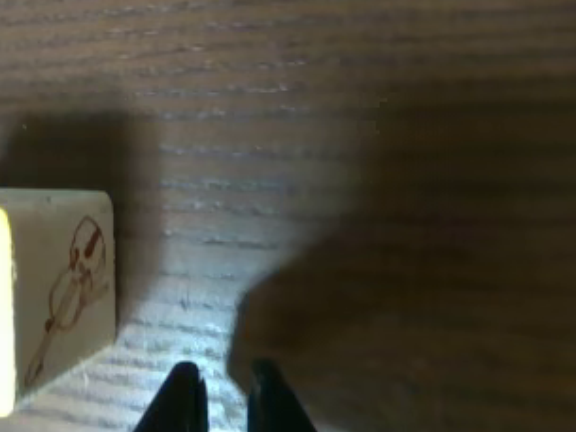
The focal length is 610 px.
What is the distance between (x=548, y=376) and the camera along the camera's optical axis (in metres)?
0.097

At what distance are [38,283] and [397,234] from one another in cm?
5.5

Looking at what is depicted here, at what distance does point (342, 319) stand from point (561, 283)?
3.3 cm

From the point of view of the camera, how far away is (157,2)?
0.104m

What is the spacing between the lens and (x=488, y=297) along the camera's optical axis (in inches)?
3.86

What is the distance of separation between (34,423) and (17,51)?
0.238 feet

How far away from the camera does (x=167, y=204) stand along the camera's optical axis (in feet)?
0.351

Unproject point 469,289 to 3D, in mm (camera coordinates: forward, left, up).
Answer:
(98, -27, -11)

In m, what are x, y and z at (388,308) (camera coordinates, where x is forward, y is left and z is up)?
(0.101, -0.016, -0.015)

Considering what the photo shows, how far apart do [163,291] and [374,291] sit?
37 millimetres

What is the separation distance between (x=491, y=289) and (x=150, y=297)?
57 millimetres

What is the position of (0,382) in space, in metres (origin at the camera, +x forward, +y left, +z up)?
(0.080, 0.039, -0.023)

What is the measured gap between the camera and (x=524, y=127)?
0.094 metres

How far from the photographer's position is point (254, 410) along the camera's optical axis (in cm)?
8.3

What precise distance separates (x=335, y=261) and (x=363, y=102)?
0.026m

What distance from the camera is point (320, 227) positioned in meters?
0.102

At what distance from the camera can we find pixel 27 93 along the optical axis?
0.362 feet

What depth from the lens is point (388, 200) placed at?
3.91 inches
